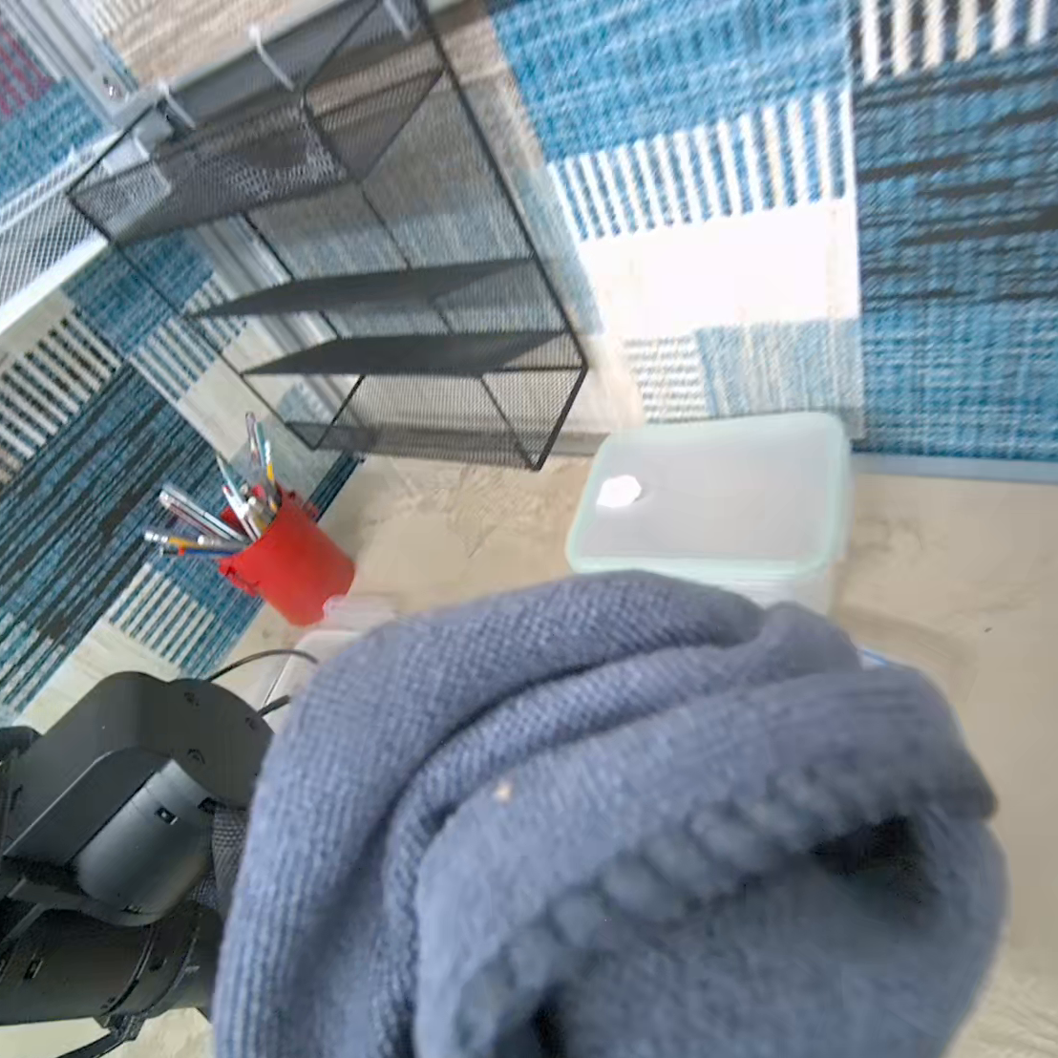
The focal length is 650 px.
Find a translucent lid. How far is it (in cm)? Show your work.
Position in the image: (732, 498)
Opposite edges: (585, 490), (848, 496)
Span in pixels = sqrt((848 - 585)**2 + (496 - 490)**2) = 263 px
Actual span ~ 19.6 cm
Distance from the camera = focal length * actual span / span in pixels = 650 * 19.6 / 263 = 48.4 cm
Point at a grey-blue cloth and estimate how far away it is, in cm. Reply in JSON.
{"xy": [624, 1000], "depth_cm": 6.3}
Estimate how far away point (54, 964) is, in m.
0.219
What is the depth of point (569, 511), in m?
0.652
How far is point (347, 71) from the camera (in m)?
0.461
